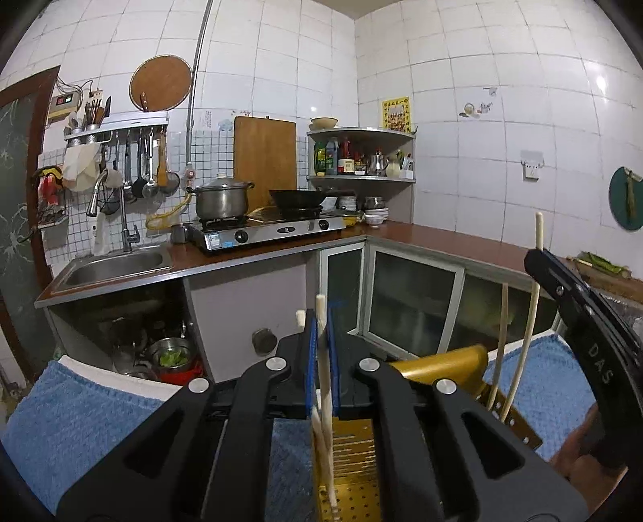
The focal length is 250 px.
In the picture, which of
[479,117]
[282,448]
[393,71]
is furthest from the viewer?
[393,71]

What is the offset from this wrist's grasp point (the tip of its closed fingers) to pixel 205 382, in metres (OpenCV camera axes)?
(-0.037, 0.005, -0.065)

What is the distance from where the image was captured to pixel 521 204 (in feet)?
3.364

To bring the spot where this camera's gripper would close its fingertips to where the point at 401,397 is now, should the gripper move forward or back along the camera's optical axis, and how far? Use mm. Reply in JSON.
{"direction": "back", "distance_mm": 70}

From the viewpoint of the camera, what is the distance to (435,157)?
139.8cm

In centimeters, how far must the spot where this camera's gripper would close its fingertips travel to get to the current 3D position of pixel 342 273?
109.7

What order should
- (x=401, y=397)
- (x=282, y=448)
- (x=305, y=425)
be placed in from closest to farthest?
(x=401, y=397), (x=282, y=448), (x=305, y=425)

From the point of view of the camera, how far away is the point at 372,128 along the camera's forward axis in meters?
1.368

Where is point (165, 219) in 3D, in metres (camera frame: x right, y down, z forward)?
(-0.790, -0.189, 1.075)

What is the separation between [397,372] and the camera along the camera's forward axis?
0.239 ft

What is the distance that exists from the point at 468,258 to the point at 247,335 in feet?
3.193

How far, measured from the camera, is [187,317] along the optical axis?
79.8 cm

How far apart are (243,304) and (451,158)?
1.433m

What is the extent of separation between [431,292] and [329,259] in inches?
19.43

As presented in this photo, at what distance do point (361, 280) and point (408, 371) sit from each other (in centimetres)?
120.8

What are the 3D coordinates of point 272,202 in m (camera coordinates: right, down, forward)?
(-0.294, -0.322, 1.457)

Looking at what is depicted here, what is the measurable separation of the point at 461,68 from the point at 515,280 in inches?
53.15

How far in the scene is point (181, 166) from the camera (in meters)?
1.085

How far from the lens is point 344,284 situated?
1.257m

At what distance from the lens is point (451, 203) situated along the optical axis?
4.540ft

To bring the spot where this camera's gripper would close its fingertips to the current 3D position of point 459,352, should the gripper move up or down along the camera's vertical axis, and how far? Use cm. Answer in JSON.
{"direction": "down", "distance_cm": 3.0}

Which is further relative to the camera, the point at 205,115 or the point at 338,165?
the point at 338,165

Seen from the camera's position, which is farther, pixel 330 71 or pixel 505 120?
pixel 330 71

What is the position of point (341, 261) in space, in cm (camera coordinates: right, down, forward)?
(9.8, 2.5, 119.7)

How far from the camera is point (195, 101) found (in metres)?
1.028

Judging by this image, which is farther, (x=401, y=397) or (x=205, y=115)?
(x=205, y=115)

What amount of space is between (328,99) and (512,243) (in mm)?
1583
